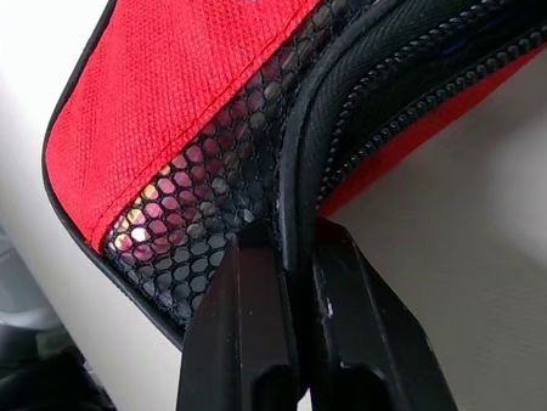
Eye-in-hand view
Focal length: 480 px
what depth is pixel [339, 43] at
Use a full sentence. Pixel [339, 43] sits 77 millimeters from the camera.
is pixel [173, 206] further away than 200 millimeters from cam no
depth check: pixel [173, 321] vs pixel [193, 349], which is farther
Use a full sentence. Checking pixel [173, 321] against pixel [193, 349], the farther from the camera turns out to be pixel [173, 321].
Pixel [223, 226] nearer to the lens than pixel [251, 322]? no
